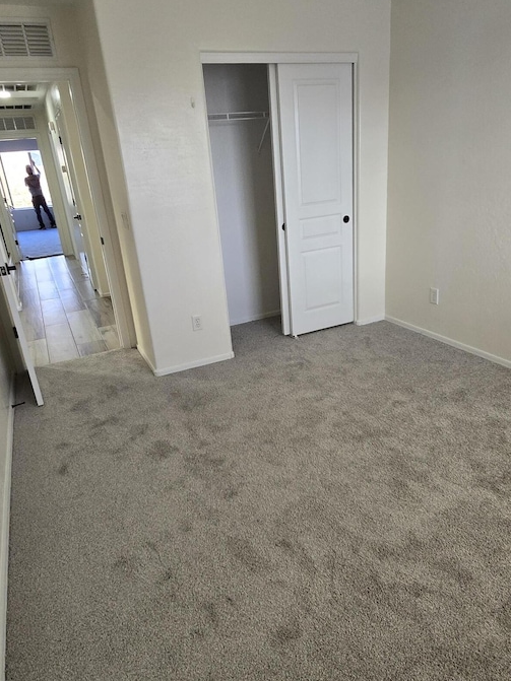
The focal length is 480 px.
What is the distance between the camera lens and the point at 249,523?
2.21 metres

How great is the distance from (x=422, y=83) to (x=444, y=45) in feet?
0.98

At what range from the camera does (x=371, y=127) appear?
414cm

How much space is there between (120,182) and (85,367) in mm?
1595

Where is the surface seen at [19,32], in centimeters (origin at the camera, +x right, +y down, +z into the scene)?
(-169, -220, 356)

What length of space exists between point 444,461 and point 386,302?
8.04 ft

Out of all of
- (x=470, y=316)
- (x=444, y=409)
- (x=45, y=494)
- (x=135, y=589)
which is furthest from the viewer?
(x=470, y=316)

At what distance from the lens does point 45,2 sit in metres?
3.51

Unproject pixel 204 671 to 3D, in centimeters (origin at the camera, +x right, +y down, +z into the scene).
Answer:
(-17, 110, 156)

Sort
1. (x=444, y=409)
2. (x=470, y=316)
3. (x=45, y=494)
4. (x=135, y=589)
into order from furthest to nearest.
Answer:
(x=470, y=316) → (x=444, y=409) → (x=45, y=494) → (x=135, y=589)

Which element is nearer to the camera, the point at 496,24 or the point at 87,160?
the point at 496,24

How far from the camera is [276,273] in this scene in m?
5.02

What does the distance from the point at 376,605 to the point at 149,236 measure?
110 inches

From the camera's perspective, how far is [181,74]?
11.0 ft

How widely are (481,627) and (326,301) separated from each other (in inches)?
126

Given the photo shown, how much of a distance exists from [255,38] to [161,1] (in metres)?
0.69

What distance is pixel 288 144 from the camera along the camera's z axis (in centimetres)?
392

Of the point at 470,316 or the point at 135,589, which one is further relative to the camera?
the point at 470,316

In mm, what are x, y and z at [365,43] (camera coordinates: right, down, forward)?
(882, -2381, 3903)

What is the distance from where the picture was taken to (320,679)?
1.50m

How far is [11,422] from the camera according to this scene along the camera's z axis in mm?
3277

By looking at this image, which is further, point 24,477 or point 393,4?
point 393,4

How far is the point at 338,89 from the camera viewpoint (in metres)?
3.98
